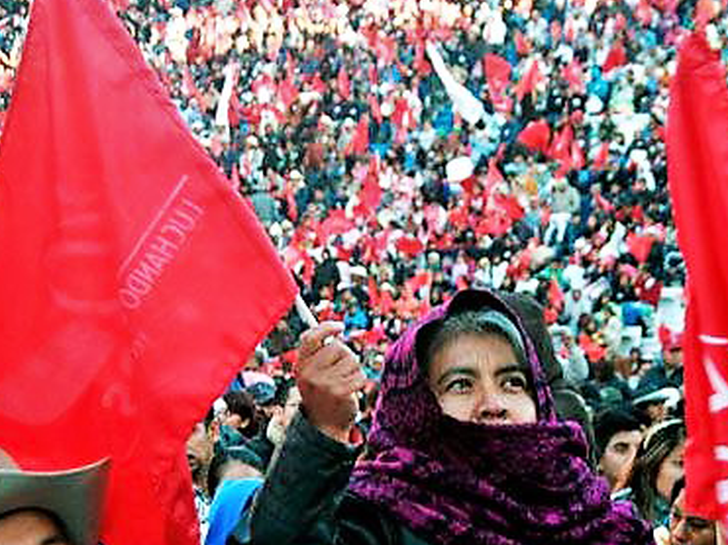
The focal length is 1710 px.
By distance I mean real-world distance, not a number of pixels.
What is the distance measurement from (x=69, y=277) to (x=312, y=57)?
61.1ft

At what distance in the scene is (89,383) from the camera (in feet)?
7.84

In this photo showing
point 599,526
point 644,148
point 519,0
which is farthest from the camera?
point 519,0

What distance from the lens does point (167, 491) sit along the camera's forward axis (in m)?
2.40

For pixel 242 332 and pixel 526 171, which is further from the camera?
pixel 526 171

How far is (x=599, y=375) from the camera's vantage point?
915cm

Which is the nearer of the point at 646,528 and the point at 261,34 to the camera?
the point at 646,528

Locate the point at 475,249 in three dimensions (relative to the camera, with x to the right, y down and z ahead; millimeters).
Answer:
(917, -185, 14058)

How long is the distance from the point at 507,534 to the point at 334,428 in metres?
0.32

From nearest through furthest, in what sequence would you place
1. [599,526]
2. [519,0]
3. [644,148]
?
1. [599,526]
2. [644,148]
3. [519,0]

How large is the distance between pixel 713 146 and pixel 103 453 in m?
1.14

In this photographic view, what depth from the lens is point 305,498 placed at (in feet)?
6.90

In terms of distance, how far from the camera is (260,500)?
215 centimetres

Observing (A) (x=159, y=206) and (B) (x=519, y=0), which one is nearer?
(A) (x=159, y=206)

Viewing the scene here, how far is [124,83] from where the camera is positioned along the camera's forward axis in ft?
8.62

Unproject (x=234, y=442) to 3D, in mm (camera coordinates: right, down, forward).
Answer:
(-448, 587, 5903)

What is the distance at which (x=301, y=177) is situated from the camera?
58.8 feet

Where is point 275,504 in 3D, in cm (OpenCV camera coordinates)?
(-11, 29, 212)

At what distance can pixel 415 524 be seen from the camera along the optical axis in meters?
2.31

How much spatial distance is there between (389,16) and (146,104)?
1841cm

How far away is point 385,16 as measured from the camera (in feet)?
68.6

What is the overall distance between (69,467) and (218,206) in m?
0.44

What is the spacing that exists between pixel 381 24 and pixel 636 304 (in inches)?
374
